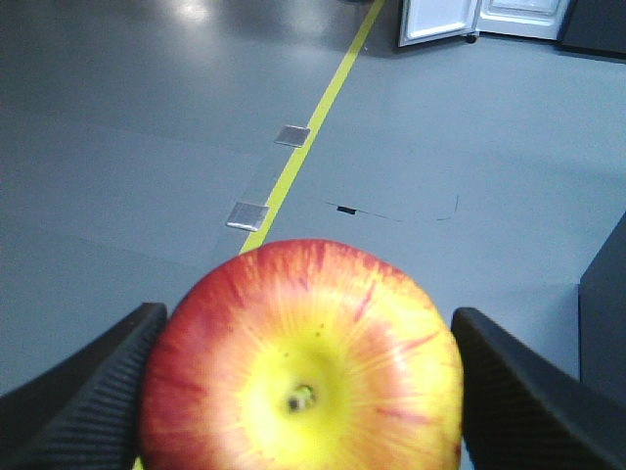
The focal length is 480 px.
Tell me how far into the scene the surface at <239, 389> sits, measured from the camera. Measure in centimeters. Leave out the unit.
10.2

farther from camera: the surface at <161, 215> or the surface at <309, 426>?
surface at <161, 215>

By how much does the camera's distance to the surface at <470, 85> exceed its distance to the surface at <451, 236>, in centimeters? Leave out the unit.
53.1

Camera-to-surface at <270, 301> range, in centimeters? Leave out the unit.
10.8

i need the depth for the surface at <118, 417>
Measure in centimeters. Leave out the unit.
9.6

